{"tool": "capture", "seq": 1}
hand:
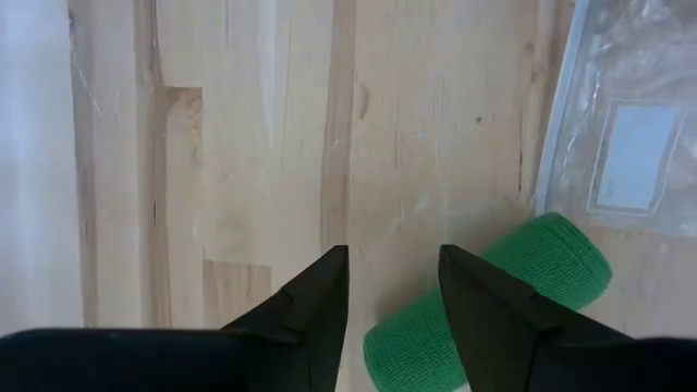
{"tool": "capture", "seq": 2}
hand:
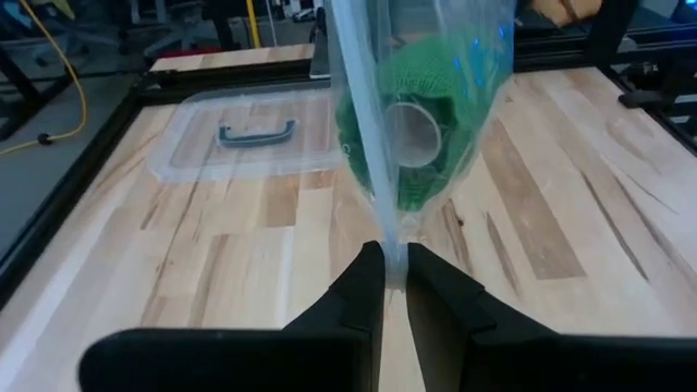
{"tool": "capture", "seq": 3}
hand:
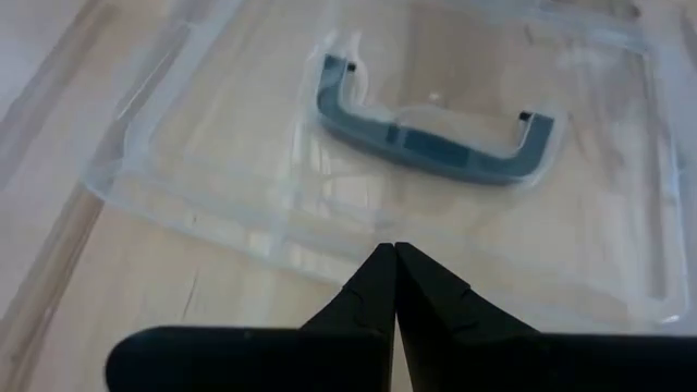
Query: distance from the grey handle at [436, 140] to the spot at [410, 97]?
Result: 0.028 m
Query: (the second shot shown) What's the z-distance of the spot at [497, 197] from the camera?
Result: 0.374 m
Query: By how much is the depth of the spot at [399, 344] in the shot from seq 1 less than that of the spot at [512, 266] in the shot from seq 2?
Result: 0.154 m
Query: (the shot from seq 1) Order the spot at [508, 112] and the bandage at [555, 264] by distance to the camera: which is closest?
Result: the bandage at [555, 264]
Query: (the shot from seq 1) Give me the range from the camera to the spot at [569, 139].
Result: 0.174 m
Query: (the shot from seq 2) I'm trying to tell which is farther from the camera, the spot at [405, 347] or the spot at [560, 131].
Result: the spot at [560, 131]
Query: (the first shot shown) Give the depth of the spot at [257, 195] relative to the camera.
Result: 0.204 m
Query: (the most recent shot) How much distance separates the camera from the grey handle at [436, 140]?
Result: 0.159 m
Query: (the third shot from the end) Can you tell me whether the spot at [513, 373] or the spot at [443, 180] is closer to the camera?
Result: the spot at [513, 373]
